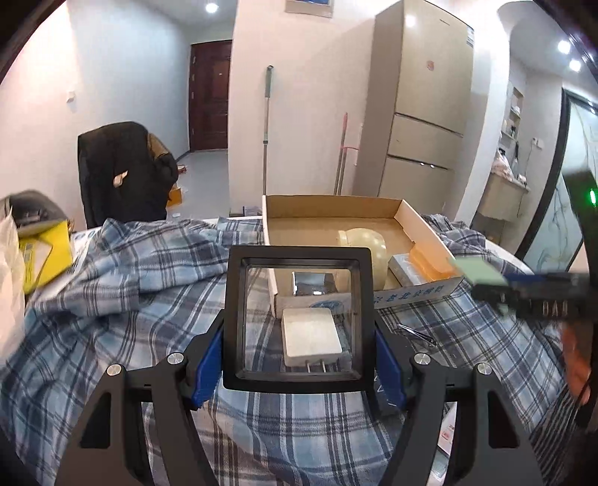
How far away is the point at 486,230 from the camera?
2054mm

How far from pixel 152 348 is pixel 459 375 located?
215 millimetres

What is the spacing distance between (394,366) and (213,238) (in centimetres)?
27.6

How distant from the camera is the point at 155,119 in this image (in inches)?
85.14

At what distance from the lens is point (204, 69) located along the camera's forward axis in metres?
2.728

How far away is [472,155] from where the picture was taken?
1.174 meters

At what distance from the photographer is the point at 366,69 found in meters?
1.150

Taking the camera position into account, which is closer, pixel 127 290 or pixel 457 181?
pixel 127 290

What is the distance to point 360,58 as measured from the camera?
1.102 meters

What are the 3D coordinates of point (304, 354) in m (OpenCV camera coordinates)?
(0.004, 0.079, 0.165)

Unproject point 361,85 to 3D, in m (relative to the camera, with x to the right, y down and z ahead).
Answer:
(0.434, -1.146, 1.225)

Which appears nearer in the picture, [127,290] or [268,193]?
[127,290]

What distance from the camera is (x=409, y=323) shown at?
21.9cm

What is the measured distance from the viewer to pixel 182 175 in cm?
258.6

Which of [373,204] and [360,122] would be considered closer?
[373,204]

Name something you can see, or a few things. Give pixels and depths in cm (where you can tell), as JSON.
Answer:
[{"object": "black-framed clear square case", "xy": [298, 318]}, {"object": "open cardboard box", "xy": [426, 232], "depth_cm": 30.5}, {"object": "white charger", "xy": [312, 337], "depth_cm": 17.9}]

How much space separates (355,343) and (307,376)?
2.7 centimetres

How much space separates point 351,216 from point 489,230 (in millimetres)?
2758
